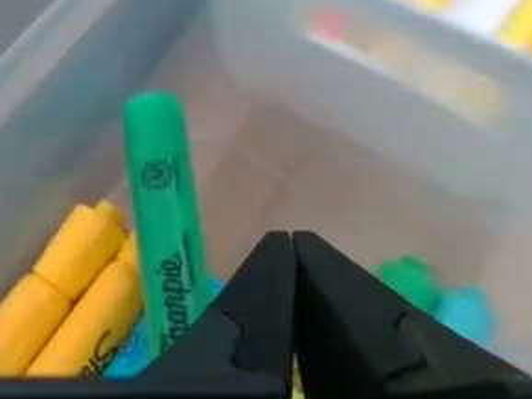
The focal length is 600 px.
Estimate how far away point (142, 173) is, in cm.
15.3
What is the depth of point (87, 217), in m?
0.16
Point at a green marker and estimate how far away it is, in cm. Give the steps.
Location: (175, 289)
Edges: (136, 226), (198, 218)
Span in pixels = sqrt((198 - 136)^2 + (226 - 218)^2) = 63 px
True span ≈ 1.6 cm
Depth = focal length * true span / span in pixels = 600 * 1.6 / 63 = 15.2 cm
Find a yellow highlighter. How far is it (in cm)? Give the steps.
Location: (21, 326)
Edges: (20, 282), (63, 316)
Span in pixels = sqrt((63 - 20)^2 + (316 - 282)^2) = 55 px
True span ≈ 1.5 cm
Depth = focal length * true span / span in pixels = 600 * 1.5 / 55 = 16.4 cm
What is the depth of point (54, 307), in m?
0.15
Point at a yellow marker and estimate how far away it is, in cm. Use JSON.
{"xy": [527, 22], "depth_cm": 21.0}
